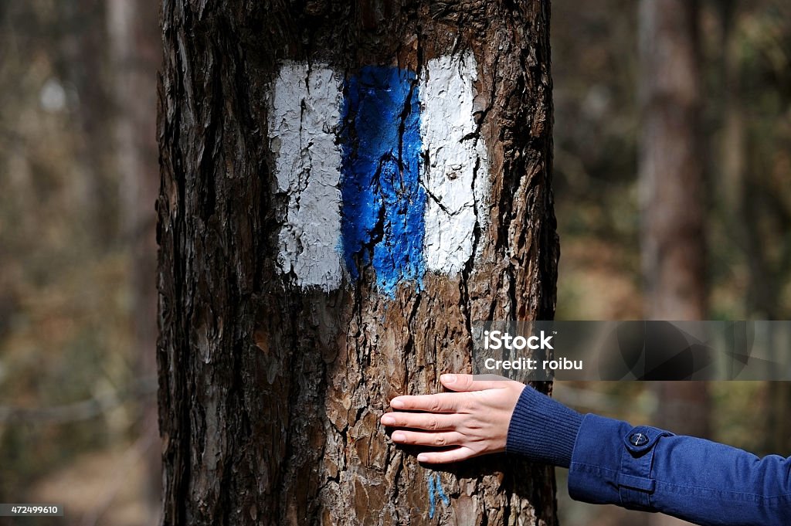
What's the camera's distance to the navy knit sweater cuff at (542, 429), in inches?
44.1 inches
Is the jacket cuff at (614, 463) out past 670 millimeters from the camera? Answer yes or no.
Yes
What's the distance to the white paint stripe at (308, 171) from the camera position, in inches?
44.1 inches
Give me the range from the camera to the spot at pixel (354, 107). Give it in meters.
1.115 meters
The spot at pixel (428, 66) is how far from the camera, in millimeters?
1112 millimeters
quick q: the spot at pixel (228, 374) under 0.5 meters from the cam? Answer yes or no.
No
